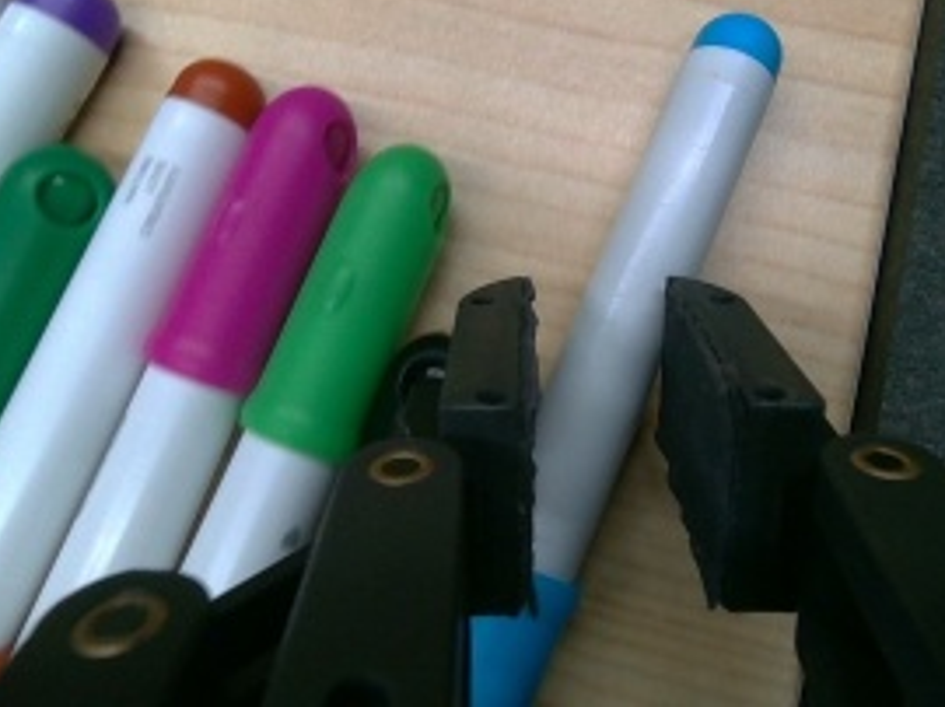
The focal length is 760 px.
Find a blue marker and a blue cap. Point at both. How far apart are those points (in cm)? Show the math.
Blue marker: at (670, 218), depth ≈ 9.7 cm
Blue cap: at (740, 33), depth ≈ 10.3 cm
Offset across the image ≈ 2.8 cm
Depth offset = 10.3 − 9.7 = 0.6 cm
Total distance = √(offset across the image² + depth offset²) = √(2.8² + 0.6²) = 2.9 cm
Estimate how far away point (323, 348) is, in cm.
10.7
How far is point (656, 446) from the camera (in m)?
0.101
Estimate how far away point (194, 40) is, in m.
0.133
